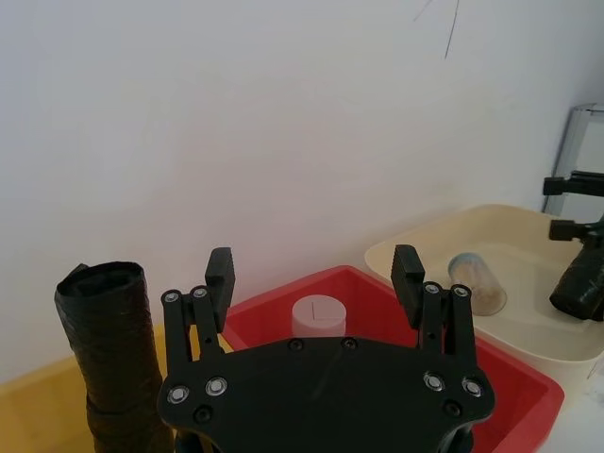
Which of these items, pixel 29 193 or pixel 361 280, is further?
pixel 361 280

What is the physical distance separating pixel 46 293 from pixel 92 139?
129 mm

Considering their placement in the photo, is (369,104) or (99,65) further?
(369,104)

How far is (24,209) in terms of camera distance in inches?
10.67

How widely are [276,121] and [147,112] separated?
13.2 centimetres

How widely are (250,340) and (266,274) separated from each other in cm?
8.0

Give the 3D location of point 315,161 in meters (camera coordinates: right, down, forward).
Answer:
(0.017, -0.078, 0.437)

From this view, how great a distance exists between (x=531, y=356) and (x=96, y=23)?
0.432m

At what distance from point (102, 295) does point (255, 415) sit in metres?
0.140

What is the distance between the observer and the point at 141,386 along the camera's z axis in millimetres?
230

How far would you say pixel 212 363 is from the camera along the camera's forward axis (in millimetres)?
116

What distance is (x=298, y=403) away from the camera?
0.103 metres

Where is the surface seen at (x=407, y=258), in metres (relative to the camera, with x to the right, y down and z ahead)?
(0.048, 0.014, 0.169)

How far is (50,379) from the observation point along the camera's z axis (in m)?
0.285

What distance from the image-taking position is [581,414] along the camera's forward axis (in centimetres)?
36.2

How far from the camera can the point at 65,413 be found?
0.296m

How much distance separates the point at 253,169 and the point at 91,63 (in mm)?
168

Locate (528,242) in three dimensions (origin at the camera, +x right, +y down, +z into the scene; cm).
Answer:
(37.6, 2.3, 60.7)

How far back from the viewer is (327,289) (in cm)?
44.8

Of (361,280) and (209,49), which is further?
(361,280)

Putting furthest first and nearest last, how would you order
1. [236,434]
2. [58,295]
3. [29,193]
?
[29,193] > [58,295] > [236,434]

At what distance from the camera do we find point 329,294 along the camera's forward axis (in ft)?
1.480

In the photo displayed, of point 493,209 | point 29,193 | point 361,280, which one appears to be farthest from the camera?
point 493,209
